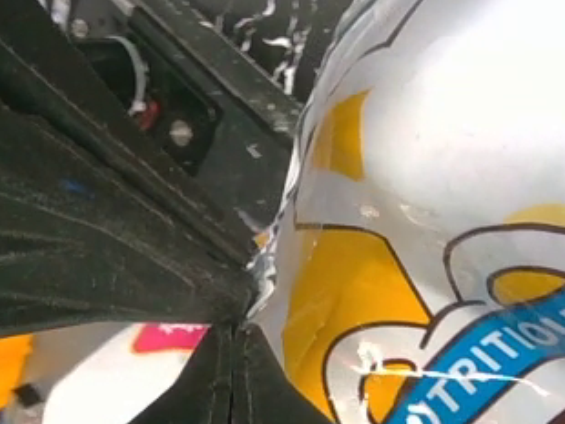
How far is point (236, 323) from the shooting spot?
0.458 feet

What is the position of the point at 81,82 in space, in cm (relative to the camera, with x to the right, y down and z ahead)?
(-3.3, -2.1, 11.5)

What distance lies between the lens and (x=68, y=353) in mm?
781

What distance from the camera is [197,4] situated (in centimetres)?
52.2

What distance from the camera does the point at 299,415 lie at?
3.70 inches

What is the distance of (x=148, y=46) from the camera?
561mm

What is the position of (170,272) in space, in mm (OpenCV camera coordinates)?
(-20, 11, 126)

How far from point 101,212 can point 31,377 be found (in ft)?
2.705

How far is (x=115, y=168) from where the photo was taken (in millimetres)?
118

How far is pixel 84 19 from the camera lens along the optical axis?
2.016 ft

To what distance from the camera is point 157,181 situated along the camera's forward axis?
0.123 meters

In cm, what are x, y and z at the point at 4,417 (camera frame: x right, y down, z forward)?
(-36.0, 26.7, 89.4)

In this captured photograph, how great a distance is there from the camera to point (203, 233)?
5.10 inches
